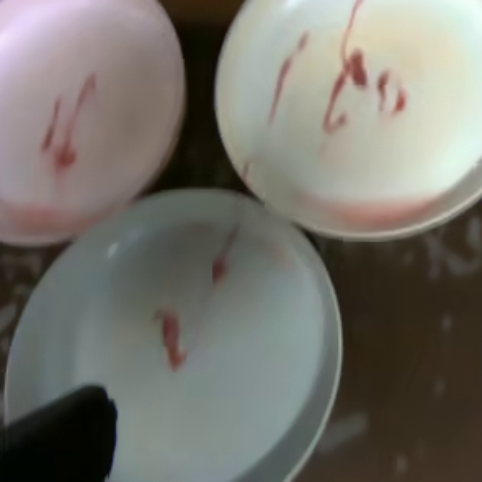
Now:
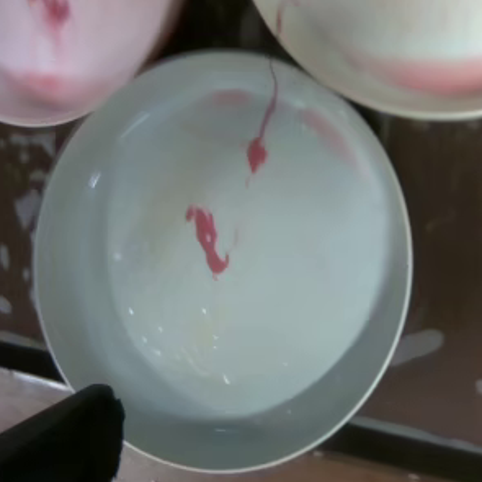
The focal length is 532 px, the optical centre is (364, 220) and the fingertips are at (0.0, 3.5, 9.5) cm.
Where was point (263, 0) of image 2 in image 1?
[235, 155]
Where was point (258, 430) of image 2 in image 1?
out of view
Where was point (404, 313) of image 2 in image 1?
[332, 398]
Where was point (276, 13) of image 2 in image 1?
[244, 164]
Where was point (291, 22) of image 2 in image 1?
[255, 170]
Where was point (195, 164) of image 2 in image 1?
[166, 276]
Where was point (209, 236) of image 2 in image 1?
[173, 334]
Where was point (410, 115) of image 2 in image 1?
[344, 236]
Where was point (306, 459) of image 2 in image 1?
out of view
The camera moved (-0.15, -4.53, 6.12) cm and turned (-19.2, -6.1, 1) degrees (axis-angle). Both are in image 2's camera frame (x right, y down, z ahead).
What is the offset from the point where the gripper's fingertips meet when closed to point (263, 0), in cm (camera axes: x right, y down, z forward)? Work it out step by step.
Same point in image 1: (235, 155)
Lens distortion: small
With the camera's turn undone = (235, 155) rotated by (19.2, 6.1, -1) degrees = (281, -36)
Shift in y = -36 - 0 = -36 px
Pixels from centre = -36 - 220 = -256 px
Depth = (focal length * move down - pixels from centre * move ahead) / shift = (532 * (-4.53) - (-256) * 6.12) / (-36) = (-2409.96 - (-1566.72)) / (-36) = -843.24 / (-36) = 23.4 cm
Right of the camera = (x - centre x) * depth / focal length = (263 - 364) * 23.4 / 532 = -4.4 cm
Down from the camera = (y - centre y) * depth / focal length = (0 - 220) * 23.4 / 532 = -9.7 cm
Offset = (right, down, depth) - fingertips = (-4.4, -9.7, 23.4) - (0.0, 3.5, 9.5) = (-4.4, -13.2, 13.9) cm
Is that point where the fingertips would close? no
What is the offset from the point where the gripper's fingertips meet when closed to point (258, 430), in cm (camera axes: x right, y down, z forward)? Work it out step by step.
Same point in image 1: out of view, so can't triangulate
Estimated depth: about 25.0 cm
Right of the camera = (x - centre x) * depth / focal length = (258 - 364) * 25.0 / 532 = -5.0 cm
Down from the camera = (y - centre y) * depth / focal length = (430 - 220) * 25.0 / 532 = 9.9 cm
Offset = (right, down, depth) - fingertips = (-5.0, 9.9, 25.0) - (0.0, 3.5, 9.5) = (-5.0, 6.4, 15.5) cm
Is that point where the fingertips would close? no
